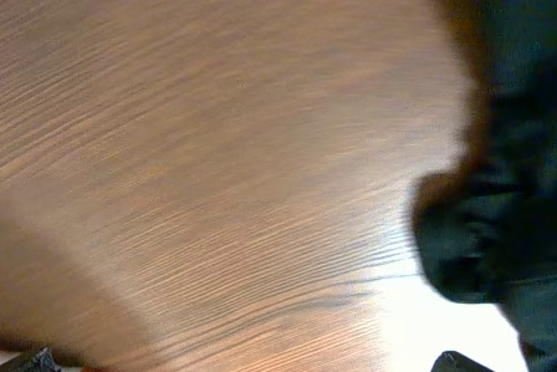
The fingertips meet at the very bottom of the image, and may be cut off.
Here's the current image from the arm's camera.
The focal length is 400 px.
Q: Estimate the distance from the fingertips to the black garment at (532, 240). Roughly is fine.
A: 0.22 meters
